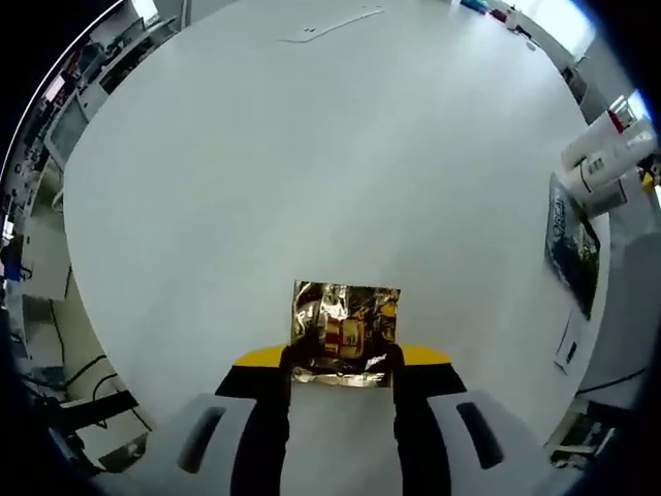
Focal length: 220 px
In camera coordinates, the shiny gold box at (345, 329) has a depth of 11.1 cm.
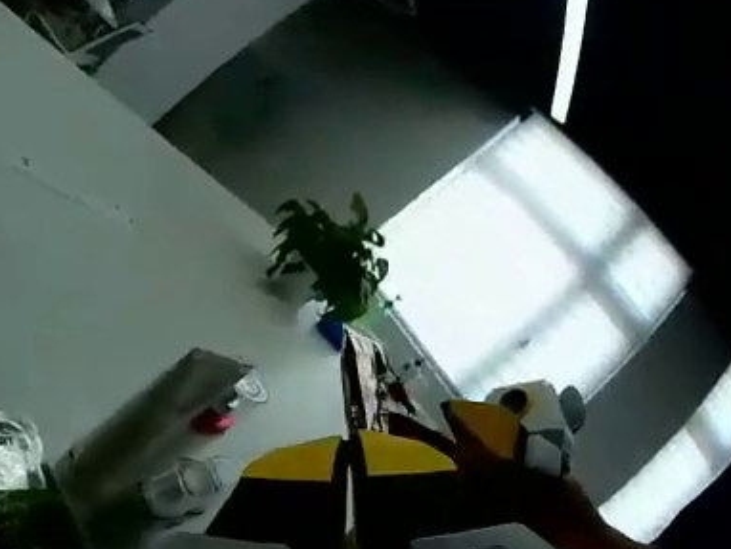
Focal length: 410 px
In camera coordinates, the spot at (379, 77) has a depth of 309.8 cm.
